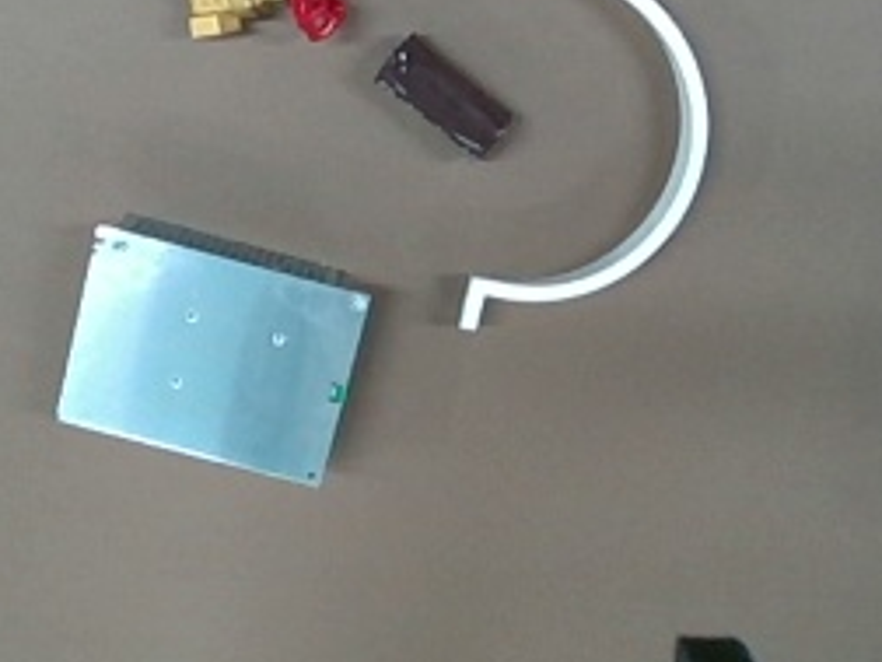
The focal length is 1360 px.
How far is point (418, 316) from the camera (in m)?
0.666
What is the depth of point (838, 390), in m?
0.665
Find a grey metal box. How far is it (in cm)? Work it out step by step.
Position in the image: (218, 348)
Edges: (81, 314), (349, 383)
Span in pixels = sqrt((349 - 81)^2 + (383 - 314)^2) = 277 px
True span ≈ 12.9 cm
Depth = focal length * true span / span in pixels = 1360 * 12.9 / 277 = 63.3 cm
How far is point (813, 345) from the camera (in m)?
0.661
